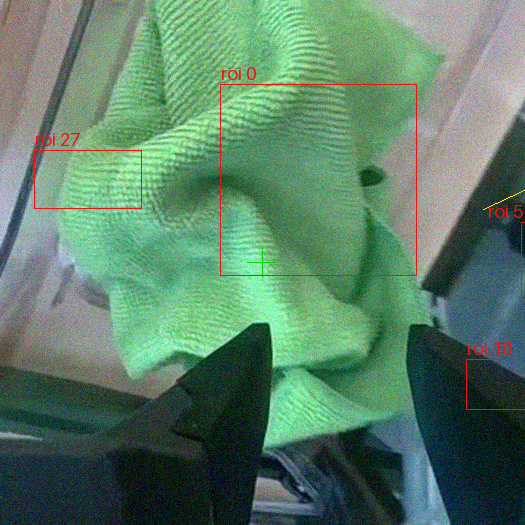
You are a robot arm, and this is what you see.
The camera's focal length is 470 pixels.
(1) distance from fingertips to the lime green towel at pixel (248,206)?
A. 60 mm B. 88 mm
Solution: A.
